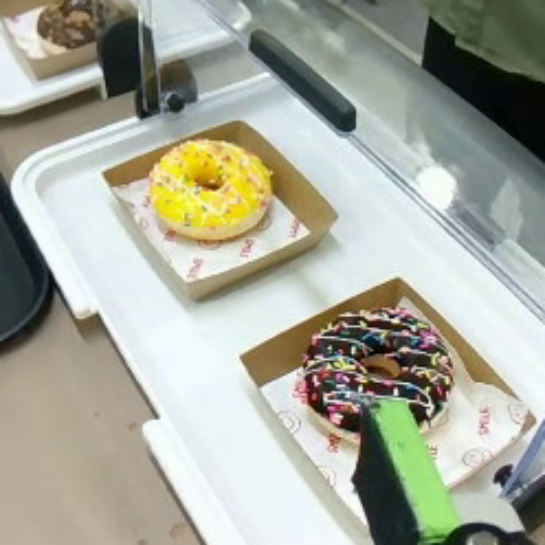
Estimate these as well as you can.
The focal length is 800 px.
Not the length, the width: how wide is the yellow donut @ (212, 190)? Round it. 9 centimeters.
